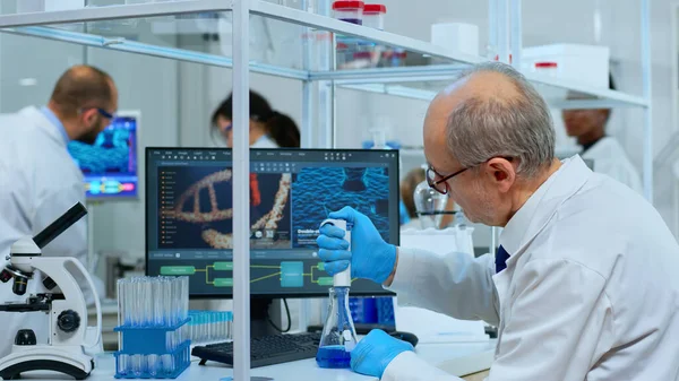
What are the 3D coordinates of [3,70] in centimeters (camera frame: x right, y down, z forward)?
(-190, -68, 554)

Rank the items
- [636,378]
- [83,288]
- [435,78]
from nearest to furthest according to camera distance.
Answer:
[636,378]
[435,78]
[83,288]

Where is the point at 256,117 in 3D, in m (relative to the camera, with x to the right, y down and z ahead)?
(-0.36, -0.32, 4.29)

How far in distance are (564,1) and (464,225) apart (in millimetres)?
2836

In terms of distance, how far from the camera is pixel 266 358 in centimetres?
200

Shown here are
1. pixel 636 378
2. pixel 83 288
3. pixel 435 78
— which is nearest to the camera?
pixel 636 378

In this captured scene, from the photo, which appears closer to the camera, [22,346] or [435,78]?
[22,346]

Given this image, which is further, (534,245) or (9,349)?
(9,349)

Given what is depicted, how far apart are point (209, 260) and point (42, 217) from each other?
1.01m

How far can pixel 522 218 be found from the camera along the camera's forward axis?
5.68 ft

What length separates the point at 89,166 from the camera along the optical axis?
5.34m

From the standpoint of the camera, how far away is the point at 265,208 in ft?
7.68

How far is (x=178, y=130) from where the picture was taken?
6.32 metres

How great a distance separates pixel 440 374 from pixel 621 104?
7.41 feet

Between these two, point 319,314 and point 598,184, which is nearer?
point 598,184

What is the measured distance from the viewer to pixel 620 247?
157cm

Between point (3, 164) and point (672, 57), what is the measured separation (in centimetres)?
348

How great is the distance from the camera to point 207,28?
9.46 feet

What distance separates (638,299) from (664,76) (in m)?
3.83

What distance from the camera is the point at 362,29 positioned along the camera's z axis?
1923mm

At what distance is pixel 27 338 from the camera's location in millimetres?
1890

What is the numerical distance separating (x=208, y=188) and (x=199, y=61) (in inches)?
15.7

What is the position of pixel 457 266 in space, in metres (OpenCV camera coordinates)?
(0.27, 0.17, 2.24)
